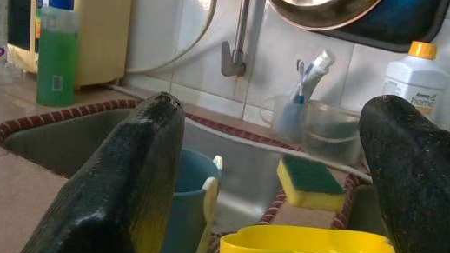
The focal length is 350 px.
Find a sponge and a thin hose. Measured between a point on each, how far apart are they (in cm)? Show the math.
Sponge: pixel (309, 186), depth ≈ 44.9 cm
Thin hose: pixel (186, 49), depth ≈ 76.7 cm
Difference in the image plane ≈ 30.0 cm
Depth difference = 76.7 - 44.9 = 31.8 cm
Straight-line distance = √(difference in the image plane² + depth difference²) = √(30.0² + 31.8²) = 43.7 cm
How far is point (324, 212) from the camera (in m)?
0.44
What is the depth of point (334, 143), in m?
0.57
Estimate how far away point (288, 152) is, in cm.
60.8
